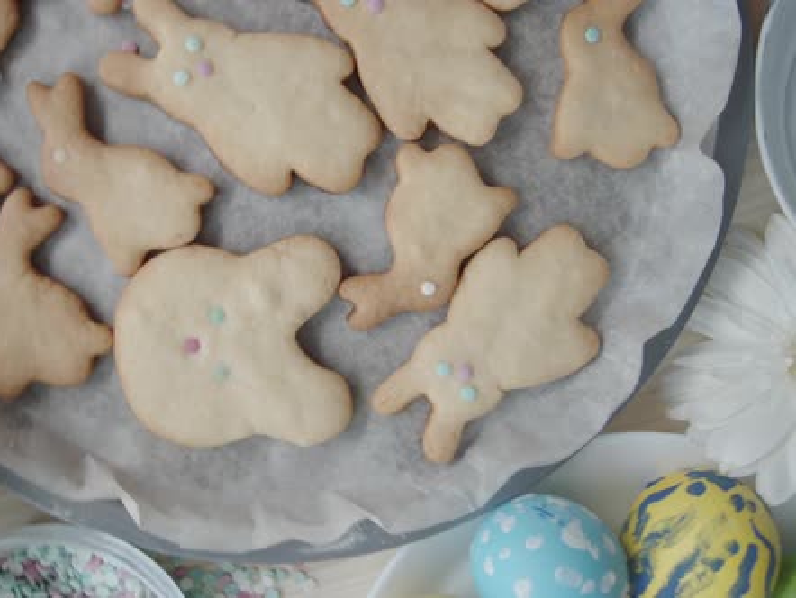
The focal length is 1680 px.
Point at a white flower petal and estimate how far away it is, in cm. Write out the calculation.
Location: (717, 407)
Edge pixels: (672, 415), (771, 389)
Size in the image = sqrt((771 - 672)^2 + (415 - 389)^2) = 102 px
Physical size ≈ 3.6 cm
Distance from the camera = focal length * physical size / size in the image = 1680 * 3.6 / 102 = 59.3 cm
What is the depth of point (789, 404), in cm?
58.1
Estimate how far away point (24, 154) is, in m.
0.589
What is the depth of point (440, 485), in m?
0.591
